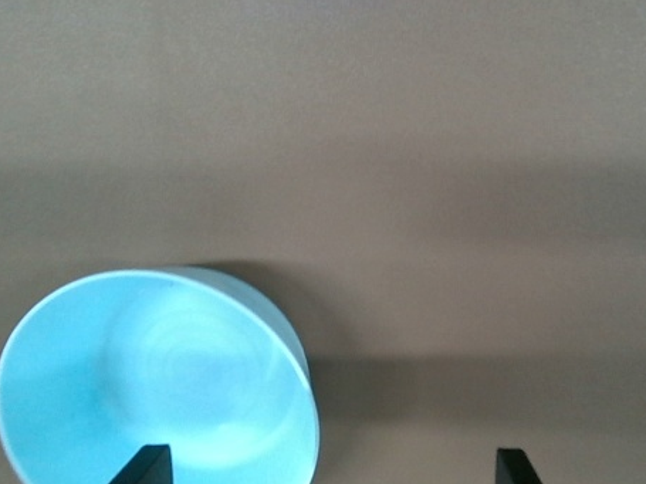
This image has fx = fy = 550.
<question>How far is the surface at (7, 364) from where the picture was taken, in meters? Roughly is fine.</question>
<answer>~0.20 meters</answer>
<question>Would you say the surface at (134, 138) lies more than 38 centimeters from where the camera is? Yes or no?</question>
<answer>No</answer>
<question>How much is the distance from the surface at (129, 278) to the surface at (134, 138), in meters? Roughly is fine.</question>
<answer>~0.06 meters</answer>
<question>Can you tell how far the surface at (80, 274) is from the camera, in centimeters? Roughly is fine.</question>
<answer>~24 centimeters</answer>
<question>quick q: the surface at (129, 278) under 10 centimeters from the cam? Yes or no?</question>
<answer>No</answer>
